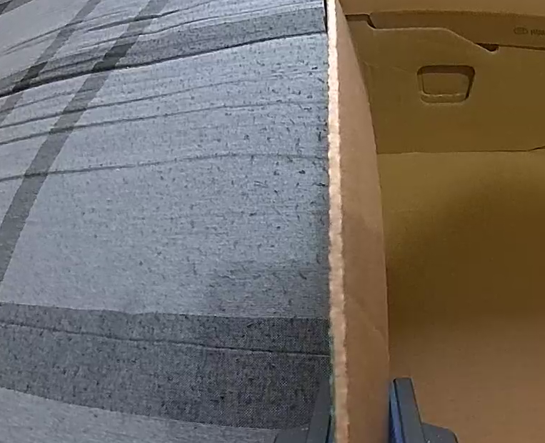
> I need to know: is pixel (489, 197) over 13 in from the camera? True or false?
false
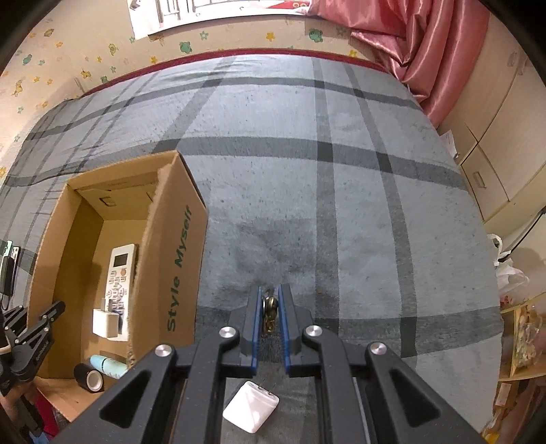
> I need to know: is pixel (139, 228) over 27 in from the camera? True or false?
false
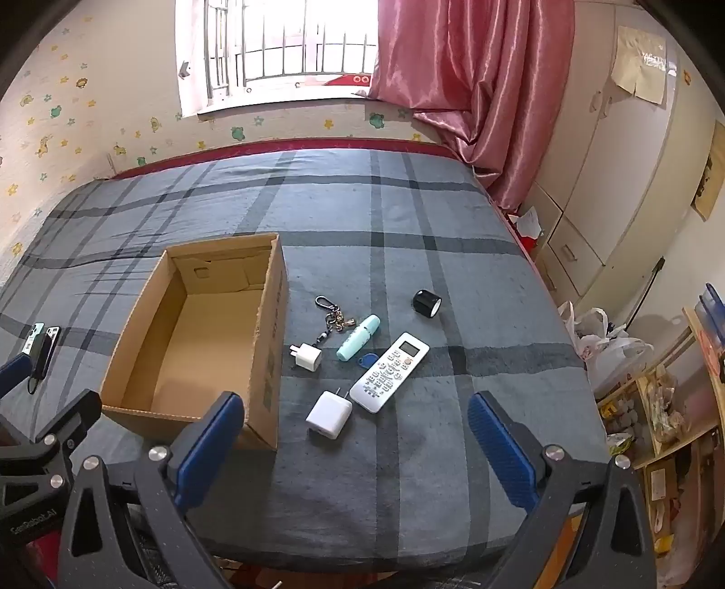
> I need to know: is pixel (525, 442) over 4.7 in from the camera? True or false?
false
